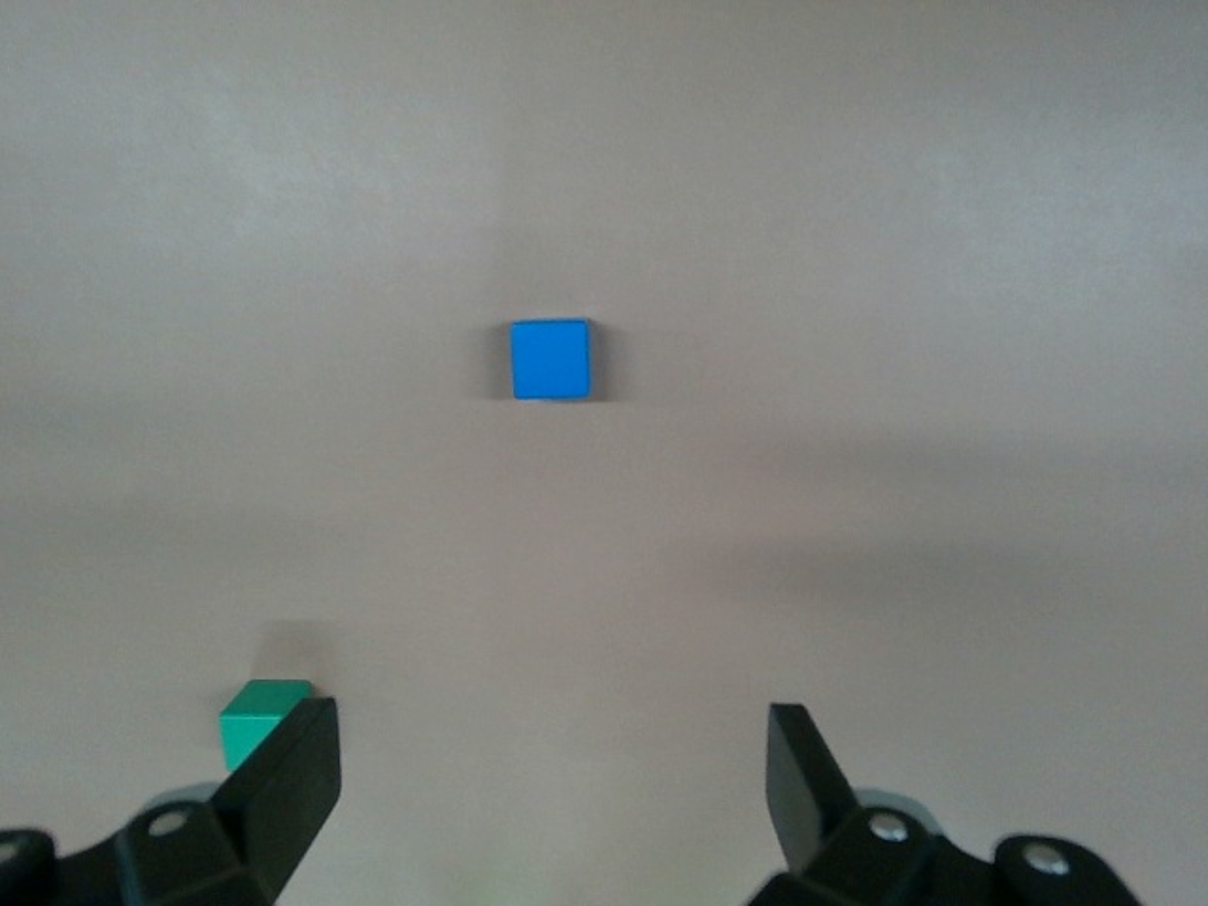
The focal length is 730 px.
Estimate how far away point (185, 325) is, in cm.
51.4
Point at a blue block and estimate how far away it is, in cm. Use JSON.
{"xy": [552, 350], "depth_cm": 47.1}
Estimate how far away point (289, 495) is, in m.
0.55
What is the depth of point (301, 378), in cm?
52.3
